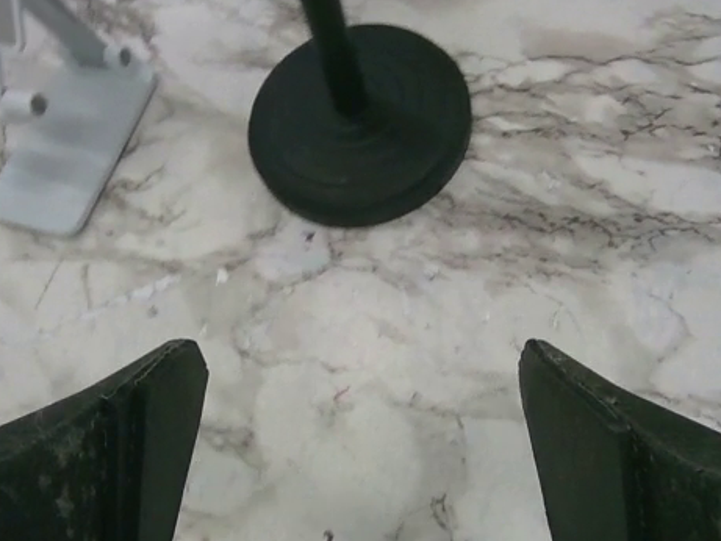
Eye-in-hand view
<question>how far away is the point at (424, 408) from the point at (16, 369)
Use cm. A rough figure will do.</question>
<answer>20</answer>
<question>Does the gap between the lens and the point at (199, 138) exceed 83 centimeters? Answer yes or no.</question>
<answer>No</answer>
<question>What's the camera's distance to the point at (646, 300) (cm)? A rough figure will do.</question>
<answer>25</answer>
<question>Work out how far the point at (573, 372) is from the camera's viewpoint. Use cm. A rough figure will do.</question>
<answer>12</answer>
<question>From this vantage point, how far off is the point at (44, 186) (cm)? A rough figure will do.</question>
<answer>34</answer>
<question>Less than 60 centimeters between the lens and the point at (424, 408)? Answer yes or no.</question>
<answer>Yes</answer>
